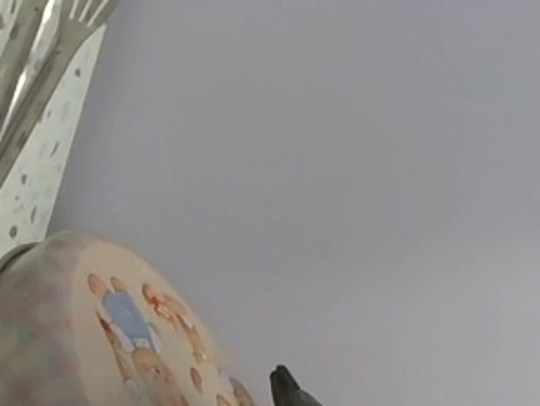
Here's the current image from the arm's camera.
Question: Say the depth of the surface at (x=502, y=50). [centimetres] Return JSON.
Answer: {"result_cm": 71.8}

Question: Say the depth of the surface at (x=182, y=66). [centimetres] Return JSON.
Answer: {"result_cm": 75.0}

Question: Say the depth of the surface at (x=535, y=177). [centimetres] Return JSON.
Answer: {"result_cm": 72.3}

Question: Say the depth of the surface at (x=282, y=15). [centimetres] Return JSON.
Answer: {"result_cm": 73.5}

Question: Say the depth of the surface at (x=484, y=201). [centimetres] Return JSON.
Answer: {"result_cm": 73.3}

Question: Say the depth of the surface at (x=73, y=281). [centimetres] Return JSON.
Answer: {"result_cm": 12.3}

